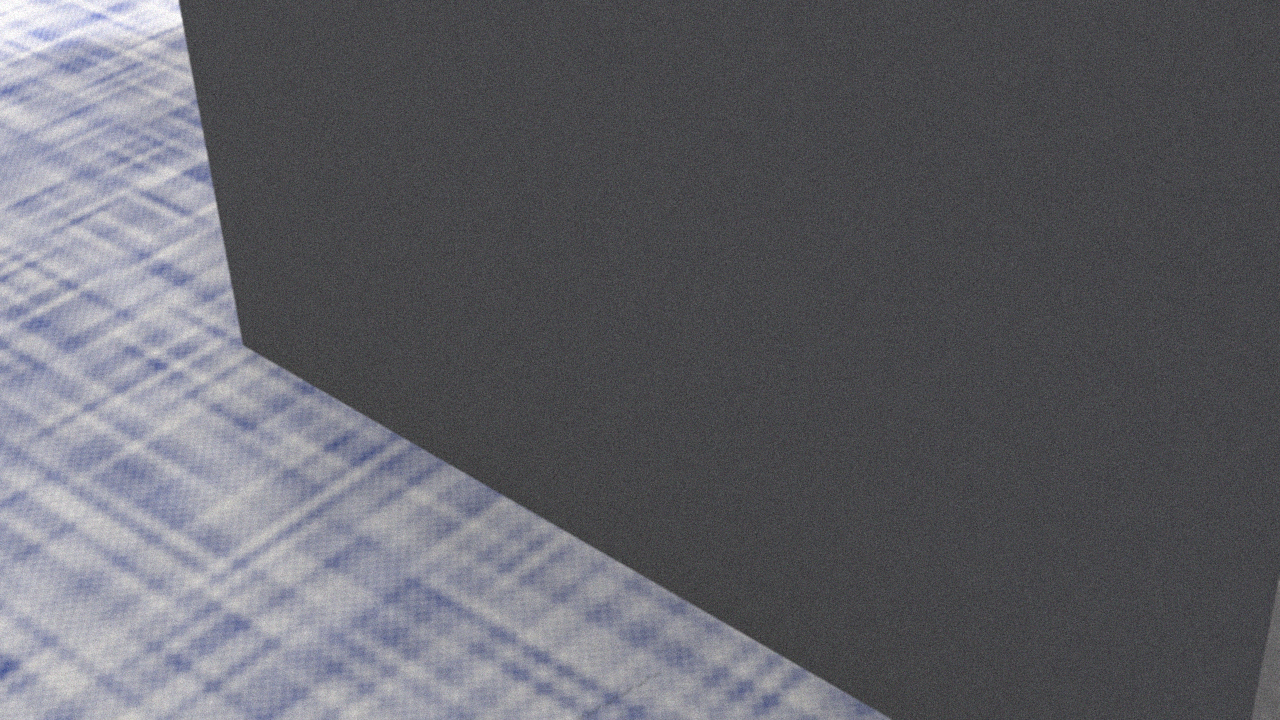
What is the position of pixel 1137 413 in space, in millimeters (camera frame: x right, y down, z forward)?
(73, 8, 282)

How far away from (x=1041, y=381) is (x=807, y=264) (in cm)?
4.5

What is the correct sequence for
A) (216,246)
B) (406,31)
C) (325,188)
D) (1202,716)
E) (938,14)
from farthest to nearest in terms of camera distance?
(216,246) → (325,188) → (406,31) → (1202,716) → (938,14)

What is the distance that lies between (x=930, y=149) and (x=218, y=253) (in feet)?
0.871

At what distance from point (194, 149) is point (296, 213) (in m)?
0.143

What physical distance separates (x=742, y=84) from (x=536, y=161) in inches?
2.31

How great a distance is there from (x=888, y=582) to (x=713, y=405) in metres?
0.045

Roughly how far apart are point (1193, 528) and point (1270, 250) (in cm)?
5.0

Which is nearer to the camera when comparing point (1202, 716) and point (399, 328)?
point (1202, 716)

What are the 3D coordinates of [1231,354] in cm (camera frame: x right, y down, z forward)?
(8.2, -0.1, 26.5)

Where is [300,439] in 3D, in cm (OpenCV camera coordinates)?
(-7.7, 1.8, 43.4)

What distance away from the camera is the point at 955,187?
286 mm

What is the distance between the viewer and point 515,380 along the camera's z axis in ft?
1.283

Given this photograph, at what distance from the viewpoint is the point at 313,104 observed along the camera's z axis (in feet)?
1.302

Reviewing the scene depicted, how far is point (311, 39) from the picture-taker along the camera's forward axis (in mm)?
387

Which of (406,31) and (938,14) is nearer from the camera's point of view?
(938,14)

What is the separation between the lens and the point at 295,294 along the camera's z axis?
43.8 centimetres

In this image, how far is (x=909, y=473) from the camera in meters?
0.322

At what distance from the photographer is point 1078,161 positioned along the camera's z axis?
10.57 inches

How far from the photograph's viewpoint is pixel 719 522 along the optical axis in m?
0.365

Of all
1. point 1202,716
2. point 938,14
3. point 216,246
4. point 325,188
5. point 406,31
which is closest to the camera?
point 938,14

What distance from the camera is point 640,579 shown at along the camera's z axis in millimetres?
390
